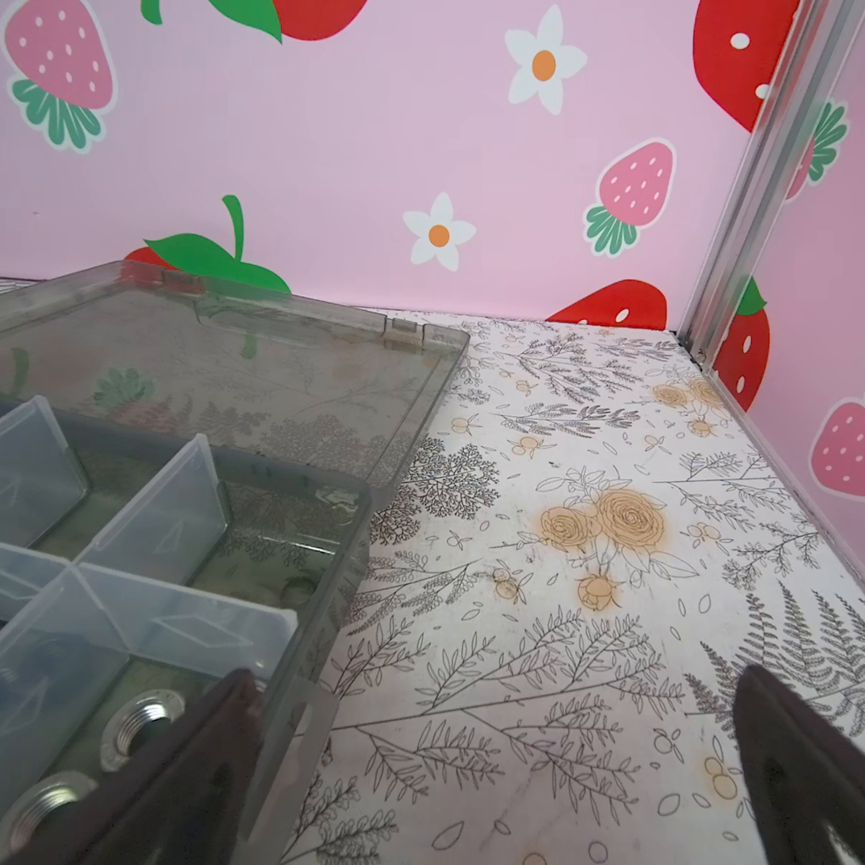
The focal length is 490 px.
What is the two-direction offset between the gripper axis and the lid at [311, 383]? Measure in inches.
left 5.2 in, down 1.5 in
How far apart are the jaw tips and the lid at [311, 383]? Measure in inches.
around 11.2 in
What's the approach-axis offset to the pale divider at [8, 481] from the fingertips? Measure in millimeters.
around 105 mm
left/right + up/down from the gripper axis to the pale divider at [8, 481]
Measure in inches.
left 8.0 in, down 0.8 in
